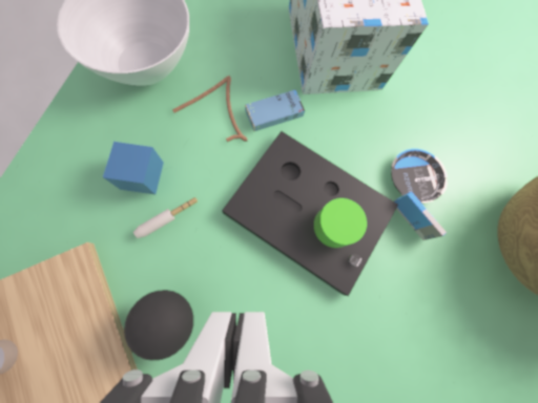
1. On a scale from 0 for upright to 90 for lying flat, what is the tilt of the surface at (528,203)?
8°.
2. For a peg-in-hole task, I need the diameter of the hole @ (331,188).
17 mm.
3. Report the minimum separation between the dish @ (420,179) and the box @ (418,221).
5 mm.
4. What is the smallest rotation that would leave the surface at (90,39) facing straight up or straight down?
59°.
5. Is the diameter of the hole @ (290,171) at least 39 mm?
Nope.
